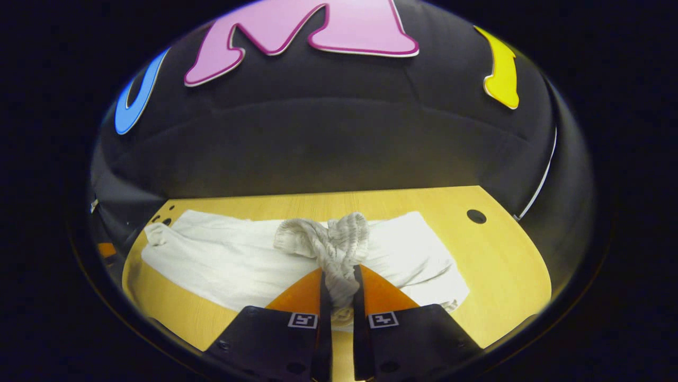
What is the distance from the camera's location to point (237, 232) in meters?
0.272

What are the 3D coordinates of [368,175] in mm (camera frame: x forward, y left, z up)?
(350, -61, 47)

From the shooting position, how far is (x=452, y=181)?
387 millimetres

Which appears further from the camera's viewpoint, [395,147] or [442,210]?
[442,210]

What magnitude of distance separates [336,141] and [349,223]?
17.1 centimetres

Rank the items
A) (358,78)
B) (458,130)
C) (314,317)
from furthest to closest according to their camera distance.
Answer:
(458,130) → (358,78) → (314,317)

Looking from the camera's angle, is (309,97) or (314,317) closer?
(314,317)

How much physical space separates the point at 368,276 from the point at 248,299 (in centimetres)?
17.6

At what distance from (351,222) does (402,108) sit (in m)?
0.218

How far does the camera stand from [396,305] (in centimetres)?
7.4

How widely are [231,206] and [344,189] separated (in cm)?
28.3

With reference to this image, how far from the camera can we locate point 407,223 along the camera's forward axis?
0.245 meters

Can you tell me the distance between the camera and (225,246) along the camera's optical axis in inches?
9.32

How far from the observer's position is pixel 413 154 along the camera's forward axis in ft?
1.003

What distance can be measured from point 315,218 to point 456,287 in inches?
11.06

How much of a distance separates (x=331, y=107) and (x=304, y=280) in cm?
25.2

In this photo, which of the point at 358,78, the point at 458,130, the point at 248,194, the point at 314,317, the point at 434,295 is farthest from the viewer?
the point at 248,194

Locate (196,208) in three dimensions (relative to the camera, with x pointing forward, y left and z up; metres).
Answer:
(0.349, 0.406, -0.043)

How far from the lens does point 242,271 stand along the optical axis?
199 millimetres

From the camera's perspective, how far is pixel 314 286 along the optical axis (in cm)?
10.2

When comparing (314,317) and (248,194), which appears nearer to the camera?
(314,317)

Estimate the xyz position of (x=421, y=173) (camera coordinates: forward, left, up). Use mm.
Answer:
(353, -186, 57)

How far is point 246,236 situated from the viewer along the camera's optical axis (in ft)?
0.865
